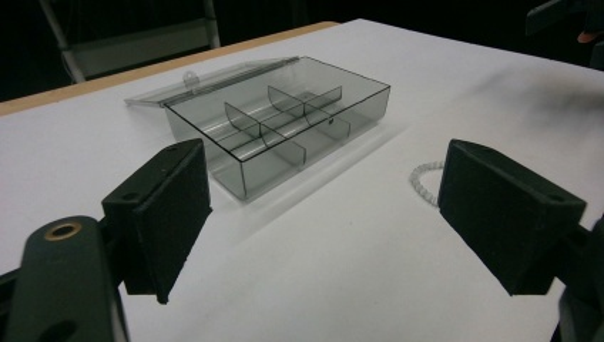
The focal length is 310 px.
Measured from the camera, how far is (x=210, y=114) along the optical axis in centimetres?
32.1

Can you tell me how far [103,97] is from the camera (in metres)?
0.392

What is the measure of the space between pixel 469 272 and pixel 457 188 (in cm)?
12.8

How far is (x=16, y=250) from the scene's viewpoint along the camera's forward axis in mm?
213

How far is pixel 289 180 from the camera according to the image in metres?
0.268

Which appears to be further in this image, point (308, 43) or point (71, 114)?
point (308, 43)

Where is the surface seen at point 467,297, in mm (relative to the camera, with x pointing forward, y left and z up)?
(183, -99, -75)

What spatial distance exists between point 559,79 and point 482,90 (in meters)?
0.129

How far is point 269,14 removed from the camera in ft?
7.294

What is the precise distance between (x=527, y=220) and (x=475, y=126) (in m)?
0.302

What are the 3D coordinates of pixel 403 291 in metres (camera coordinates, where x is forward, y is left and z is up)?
(0.186, -0.061, -0.072)

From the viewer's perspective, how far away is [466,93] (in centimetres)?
40.1

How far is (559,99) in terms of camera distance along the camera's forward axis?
0.387 m

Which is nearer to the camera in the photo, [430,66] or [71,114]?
[71,114]

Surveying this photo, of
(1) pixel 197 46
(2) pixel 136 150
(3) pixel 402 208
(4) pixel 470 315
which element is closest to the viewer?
(4) pixel 470 315

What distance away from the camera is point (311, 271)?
19.7 centimetres

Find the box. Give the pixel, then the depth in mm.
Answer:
[278, 124], 313 mm

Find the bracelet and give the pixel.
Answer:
(426, 183)

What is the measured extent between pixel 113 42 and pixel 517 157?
169.7 centimetres
